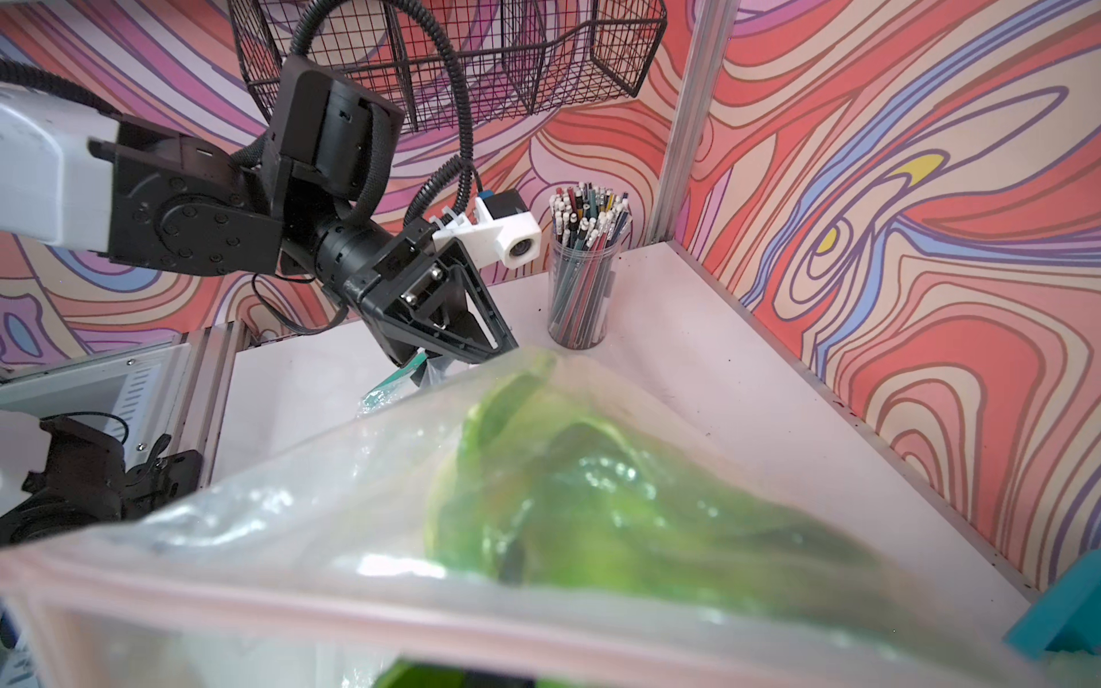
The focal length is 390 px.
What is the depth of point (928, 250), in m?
0.385
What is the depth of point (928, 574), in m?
0.355
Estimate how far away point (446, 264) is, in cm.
23.0
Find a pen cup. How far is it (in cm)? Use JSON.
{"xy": [582, 270], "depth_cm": 45.0}
